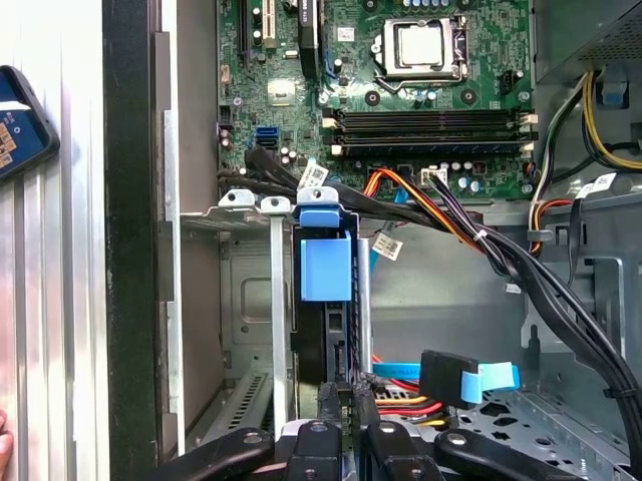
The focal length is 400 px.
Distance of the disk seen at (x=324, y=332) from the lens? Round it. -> 17 centimetres
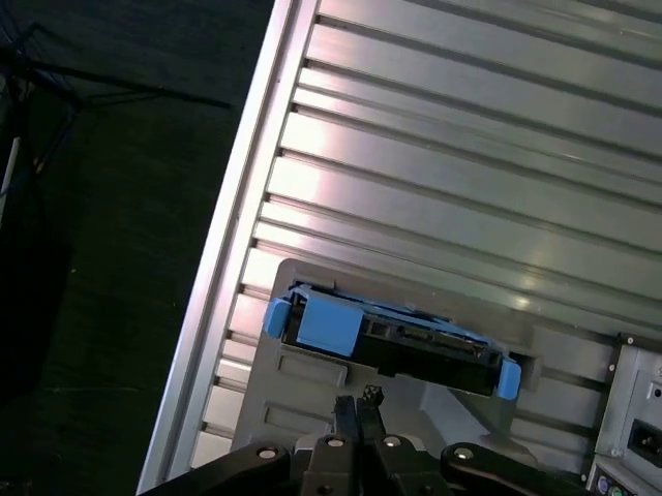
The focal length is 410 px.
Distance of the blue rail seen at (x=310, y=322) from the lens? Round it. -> 18 centimetres
